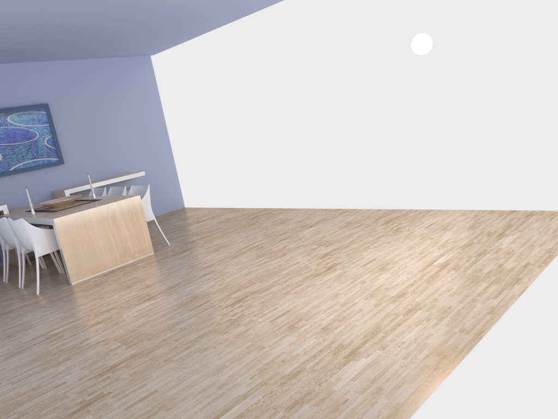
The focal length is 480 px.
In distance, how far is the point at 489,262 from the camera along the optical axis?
3.55m

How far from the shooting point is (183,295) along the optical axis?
4.08m

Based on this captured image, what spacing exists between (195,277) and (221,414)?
2.28m

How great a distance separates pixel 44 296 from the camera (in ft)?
15.9

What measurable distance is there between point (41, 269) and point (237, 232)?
2486mm

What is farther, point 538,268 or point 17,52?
point 17,52

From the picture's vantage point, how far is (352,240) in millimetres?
4740

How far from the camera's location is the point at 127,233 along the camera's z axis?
5503mm

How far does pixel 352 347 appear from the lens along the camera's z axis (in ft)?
8.85

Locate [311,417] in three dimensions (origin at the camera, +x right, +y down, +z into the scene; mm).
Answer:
(145, 928, 2158)

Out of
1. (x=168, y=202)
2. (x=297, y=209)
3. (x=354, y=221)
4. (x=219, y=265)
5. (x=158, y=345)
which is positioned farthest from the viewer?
(x=168, y=202)

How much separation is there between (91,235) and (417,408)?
4.12m

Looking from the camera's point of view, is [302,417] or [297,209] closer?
[302,417]

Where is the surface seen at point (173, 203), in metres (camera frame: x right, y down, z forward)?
(-1.89, -0.10, 8.62)

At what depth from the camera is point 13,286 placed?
5.45 meters

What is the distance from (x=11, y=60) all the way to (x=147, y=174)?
2612 millimetres

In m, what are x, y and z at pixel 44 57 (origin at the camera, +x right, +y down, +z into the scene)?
(-3.30, -2.13, 6.80)

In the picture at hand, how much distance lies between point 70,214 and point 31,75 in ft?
10.1

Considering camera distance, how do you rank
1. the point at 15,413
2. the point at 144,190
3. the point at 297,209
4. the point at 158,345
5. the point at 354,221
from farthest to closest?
the point at 297,209 > the point at 144,190 > the point at 354,221 > the point at 158,345 > the point at 15,413

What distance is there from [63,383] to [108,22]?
4.18 metres

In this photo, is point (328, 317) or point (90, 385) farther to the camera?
point (328, 317)

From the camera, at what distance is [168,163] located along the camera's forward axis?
28.0 feet

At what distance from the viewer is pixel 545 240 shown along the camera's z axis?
3776mm
